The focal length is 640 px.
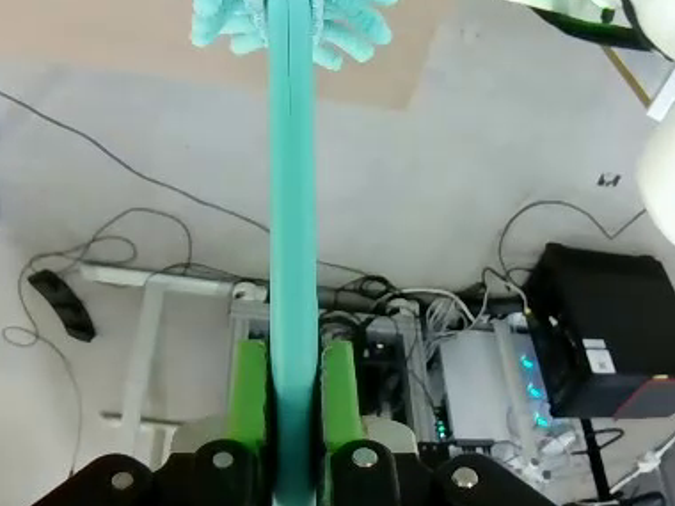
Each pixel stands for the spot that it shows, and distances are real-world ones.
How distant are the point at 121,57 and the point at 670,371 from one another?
1.735m

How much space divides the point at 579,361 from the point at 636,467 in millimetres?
2057

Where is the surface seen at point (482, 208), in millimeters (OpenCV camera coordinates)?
(416, -122, 1815)

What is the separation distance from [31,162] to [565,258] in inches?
63.22

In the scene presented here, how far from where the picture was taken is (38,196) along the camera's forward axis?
1.736 meters

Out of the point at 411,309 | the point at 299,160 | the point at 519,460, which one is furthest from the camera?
the point at 411,309

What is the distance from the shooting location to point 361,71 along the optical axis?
535 mm

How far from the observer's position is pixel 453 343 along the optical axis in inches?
81.23

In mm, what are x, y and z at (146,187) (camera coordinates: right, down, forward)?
(-528, -179, 1727)

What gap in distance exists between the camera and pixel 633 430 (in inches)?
115.63

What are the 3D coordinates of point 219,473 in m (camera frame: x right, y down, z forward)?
(-0.019, 0.037, 0.103)

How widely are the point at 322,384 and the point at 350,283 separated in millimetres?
1893

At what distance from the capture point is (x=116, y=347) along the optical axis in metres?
2.252

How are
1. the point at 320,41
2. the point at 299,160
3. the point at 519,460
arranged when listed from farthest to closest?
the point at 519,460 → the point at 320,41 → the point at 299,160

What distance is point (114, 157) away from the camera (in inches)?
64.79

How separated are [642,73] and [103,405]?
7.682ft

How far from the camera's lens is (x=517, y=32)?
1.423 meters

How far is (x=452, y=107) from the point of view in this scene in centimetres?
157.3

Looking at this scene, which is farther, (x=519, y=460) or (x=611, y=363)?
(x=519, y=460)

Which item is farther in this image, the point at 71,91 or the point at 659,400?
the point at 659,400

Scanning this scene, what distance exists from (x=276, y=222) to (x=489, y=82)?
1499mm

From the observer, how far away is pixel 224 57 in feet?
1.688

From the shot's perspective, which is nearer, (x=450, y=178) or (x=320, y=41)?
(x=320, y=41)
